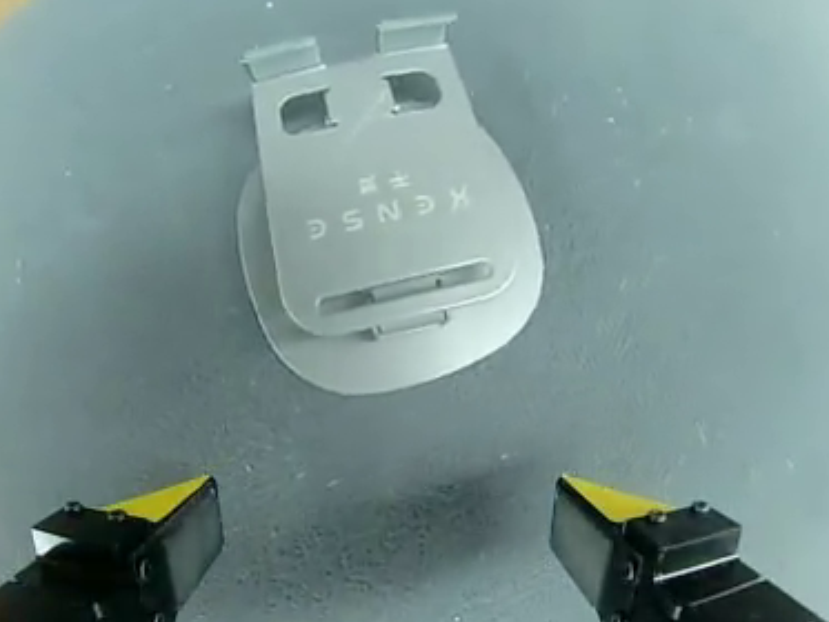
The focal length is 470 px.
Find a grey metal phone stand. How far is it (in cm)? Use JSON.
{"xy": [376, 234], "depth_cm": 11.3}
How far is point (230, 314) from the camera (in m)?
0.13
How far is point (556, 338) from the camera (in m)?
0.13
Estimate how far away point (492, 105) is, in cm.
14.0
